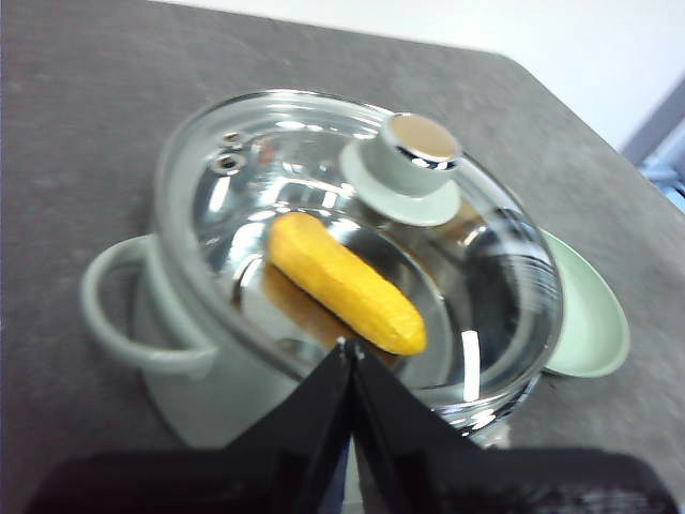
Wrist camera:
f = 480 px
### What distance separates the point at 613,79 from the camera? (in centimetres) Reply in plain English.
Estimated at 133.4 cm.

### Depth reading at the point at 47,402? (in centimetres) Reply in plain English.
Approximately 28.5 cm.

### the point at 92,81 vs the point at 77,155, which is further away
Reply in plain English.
I'd go with the point at 92,81.

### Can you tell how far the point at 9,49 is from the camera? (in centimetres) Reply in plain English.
48.4 cm from the camera.

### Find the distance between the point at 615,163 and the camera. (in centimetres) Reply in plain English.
Depth: 84.9 cm.

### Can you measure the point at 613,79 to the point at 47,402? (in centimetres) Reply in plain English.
They're about 149.3 cm apart.

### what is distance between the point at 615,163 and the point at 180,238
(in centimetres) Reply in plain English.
Best guess: 84.1 cm.

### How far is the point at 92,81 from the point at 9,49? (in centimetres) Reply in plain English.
About 8.6 cm, straight-line.

